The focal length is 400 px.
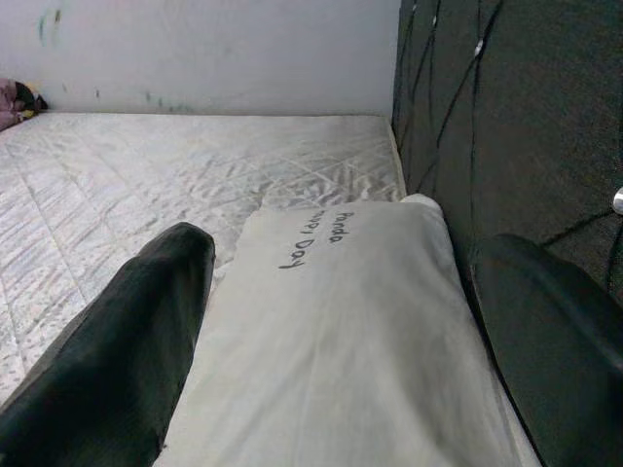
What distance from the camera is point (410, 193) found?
2.671ft

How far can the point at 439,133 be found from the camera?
0.579 metres

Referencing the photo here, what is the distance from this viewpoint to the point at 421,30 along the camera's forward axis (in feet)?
2.449

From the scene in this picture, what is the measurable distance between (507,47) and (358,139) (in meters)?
0.756

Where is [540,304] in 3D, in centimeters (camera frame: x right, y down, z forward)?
(4.3, 1.4, 7.5)

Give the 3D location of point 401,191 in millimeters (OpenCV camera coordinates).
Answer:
(194, -84, 868)

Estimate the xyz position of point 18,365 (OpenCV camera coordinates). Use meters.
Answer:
(-0.384, 0.177, 0.517)

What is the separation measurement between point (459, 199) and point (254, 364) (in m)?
0.300

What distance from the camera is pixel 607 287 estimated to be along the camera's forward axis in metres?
0.204

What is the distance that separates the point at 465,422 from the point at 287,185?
697mm

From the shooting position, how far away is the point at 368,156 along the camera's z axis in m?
1.013

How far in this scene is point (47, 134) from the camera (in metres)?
1.207

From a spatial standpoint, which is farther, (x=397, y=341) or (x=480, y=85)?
(x=480, y=85)

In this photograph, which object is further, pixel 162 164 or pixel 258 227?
pixel 162 164

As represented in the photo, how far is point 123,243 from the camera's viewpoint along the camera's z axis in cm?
73.4

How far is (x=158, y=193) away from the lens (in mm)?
886

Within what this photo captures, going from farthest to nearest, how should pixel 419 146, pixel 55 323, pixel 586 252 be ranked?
pixel 419 146 → pixel 55 323 → pixel 586 252

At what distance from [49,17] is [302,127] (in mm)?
872

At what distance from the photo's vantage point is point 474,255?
0.105 meters

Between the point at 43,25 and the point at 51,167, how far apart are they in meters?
0.576

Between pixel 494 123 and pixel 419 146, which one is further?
pixel 419 146

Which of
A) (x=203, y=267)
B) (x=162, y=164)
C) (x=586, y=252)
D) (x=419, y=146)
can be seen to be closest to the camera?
(x=203, y=267)

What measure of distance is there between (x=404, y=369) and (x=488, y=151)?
8.80 inches
